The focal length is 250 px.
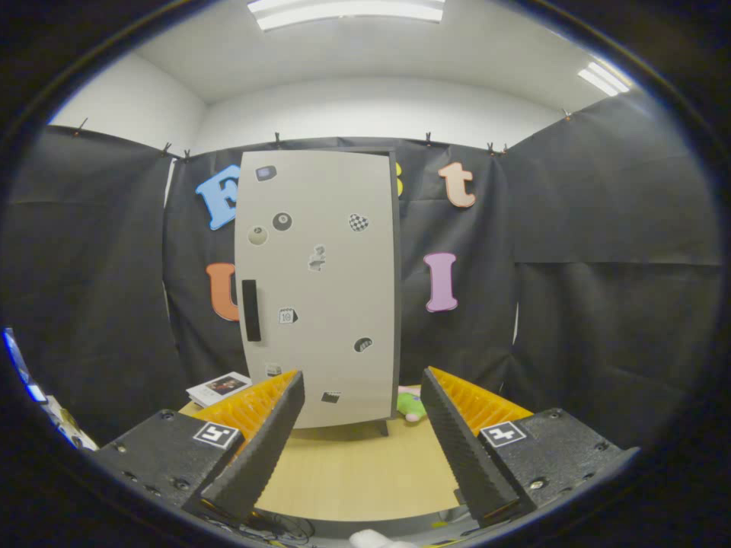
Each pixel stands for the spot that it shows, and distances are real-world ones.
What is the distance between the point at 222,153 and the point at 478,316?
1.758 m

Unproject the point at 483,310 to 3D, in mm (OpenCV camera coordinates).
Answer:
(614, 210, 1187)

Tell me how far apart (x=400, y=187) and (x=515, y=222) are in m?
0.663

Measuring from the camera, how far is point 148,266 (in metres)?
0.913

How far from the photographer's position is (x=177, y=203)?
1053mm

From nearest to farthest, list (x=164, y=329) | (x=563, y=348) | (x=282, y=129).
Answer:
(x=563, y=348) < (x=164, y=329) < (x=282, y=129)

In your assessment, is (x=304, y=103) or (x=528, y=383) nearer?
(x=528, y=383)

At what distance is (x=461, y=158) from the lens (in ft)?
4.001

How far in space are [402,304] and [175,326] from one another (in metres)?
1.211

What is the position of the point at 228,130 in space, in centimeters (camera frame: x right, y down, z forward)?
(-87.6, -108.8, 117.5)

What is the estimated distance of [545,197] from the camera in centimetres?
90.2

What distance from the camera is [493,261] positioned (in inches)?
46.80

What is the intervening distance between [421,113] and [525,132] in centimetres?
79.8

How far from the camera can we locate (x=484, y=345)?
1179 mm

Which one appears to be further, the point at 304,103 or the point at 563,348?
the point at 304,103

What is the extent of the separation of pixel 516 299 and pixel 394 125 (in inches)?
52.58

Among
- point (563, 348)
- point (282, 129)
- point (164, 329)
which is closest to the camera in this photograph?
point (563, 348)

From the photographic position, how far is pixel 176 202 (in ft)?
3.448

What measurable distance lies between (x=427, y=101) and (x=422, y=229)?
109.5 centimetres

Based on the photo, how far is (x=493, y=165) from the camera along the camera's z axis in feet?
4.003

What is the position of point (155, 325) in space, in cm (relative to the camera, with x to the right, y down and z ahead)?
(-106.8, 28.7, 91.1)

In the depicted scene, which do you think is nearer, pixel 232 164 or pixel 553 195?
pixel 553 195

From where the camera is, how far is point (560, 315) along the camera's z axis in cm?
83.0
